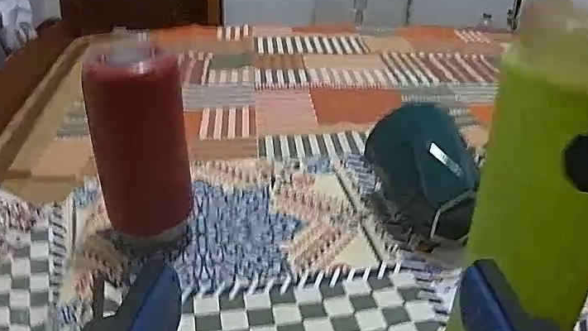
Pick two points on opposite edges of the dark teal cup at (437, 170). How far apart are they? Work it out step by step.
Actual size ≈ 7.0 cm
Edge pixels: (383, 201), (471, 152)
Apparent size = √((471 − 383)² + (201 − 152)²) = 101 px
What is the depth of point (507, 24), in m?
2.415
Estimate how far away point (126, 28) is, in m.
2.704
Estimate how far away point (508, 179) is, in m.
0.179
